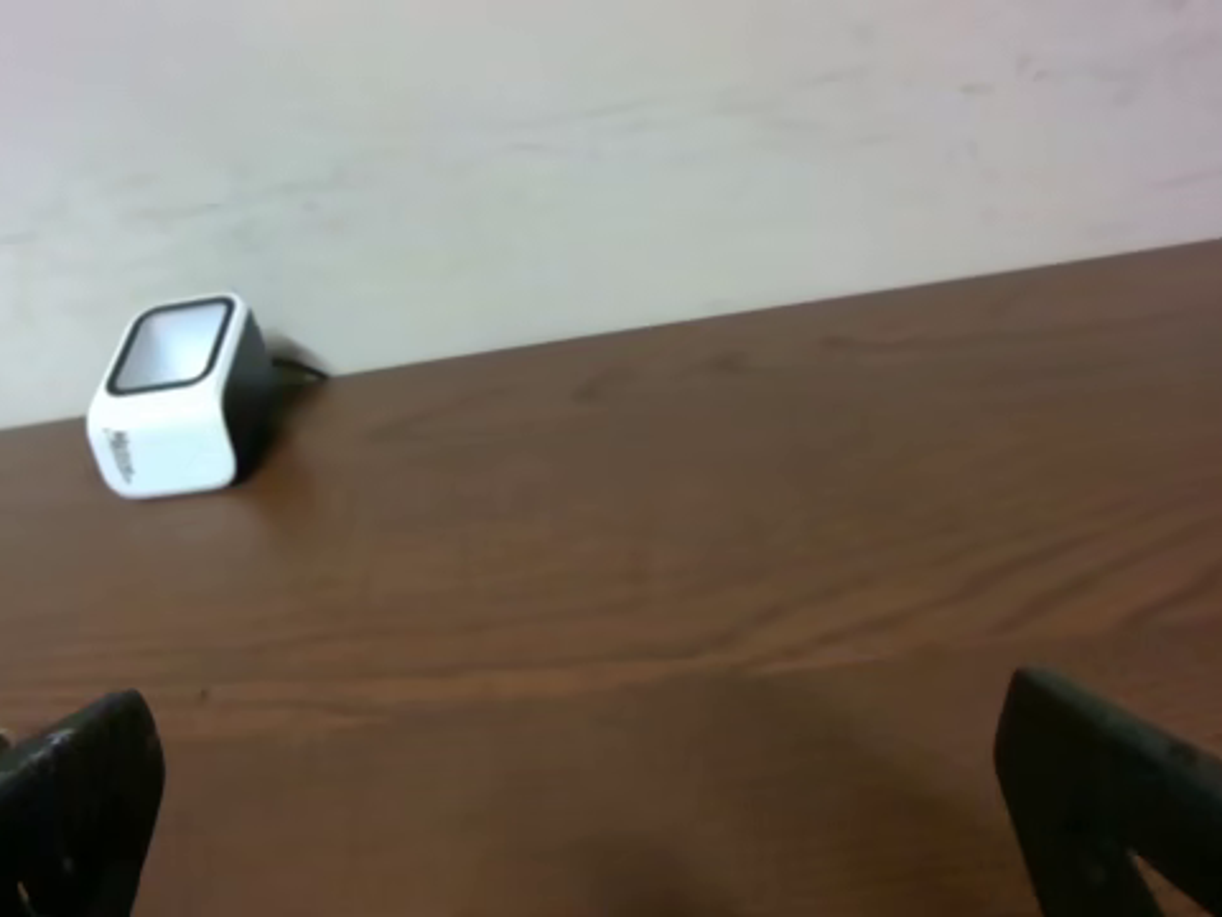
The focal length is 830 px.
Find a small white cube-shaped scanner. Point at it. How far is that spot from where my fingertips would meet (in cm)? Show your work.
Where the fingertips would meet: pixel (558, 758), depth ≈ 9.5 cm
Small white cube-shaped scanner: pixel (179, 416), depth ≈ 47.5 cm
Forward = object depth - fingertip depth = 47.5 - 9.5 = 38.0 cm
Right of the fingertips ≈ -22.0 cm
Down from the fingertips ≈ -5.7 cm
Total distance = √(forward² + right² + down²) = √(38.0² + (-22.0)² + (-5.7)²) = 44.3 cm
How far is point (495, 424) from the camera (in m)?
0.51
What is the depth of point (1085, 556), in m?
0.33
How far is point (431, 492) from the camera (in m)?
0.46
